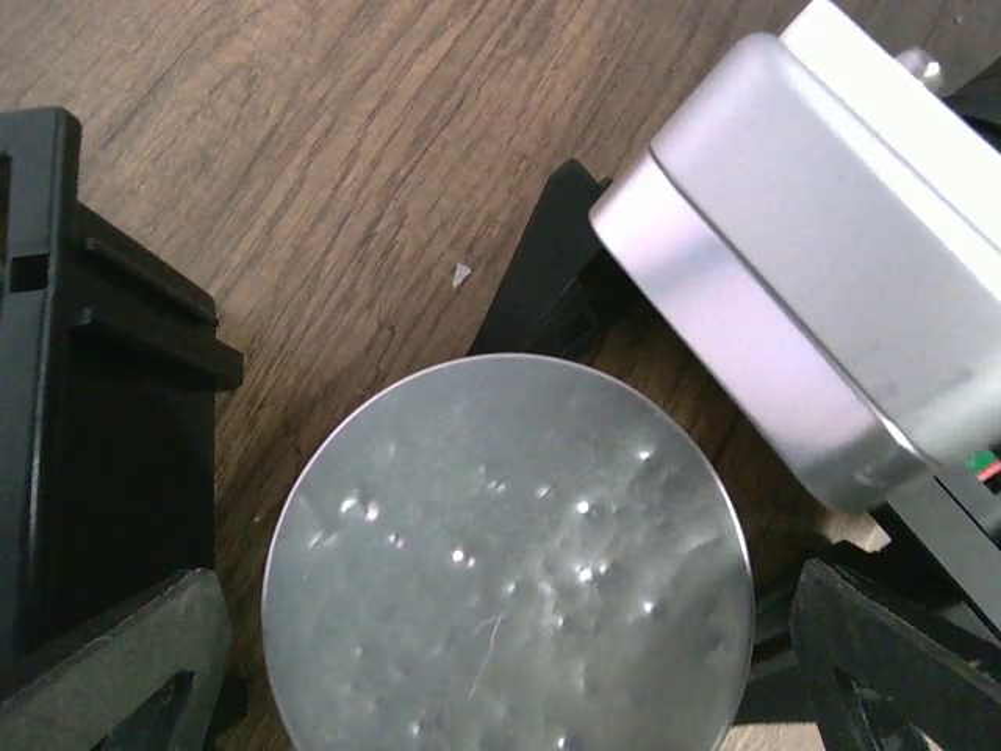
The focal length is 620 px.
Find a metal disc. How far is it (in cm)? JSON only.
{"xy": [509, 570], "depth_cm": 10.4}
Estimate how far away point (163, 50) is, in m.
0.21
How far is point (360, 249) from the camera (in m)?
0.19
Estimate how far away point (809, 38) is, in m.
0.05
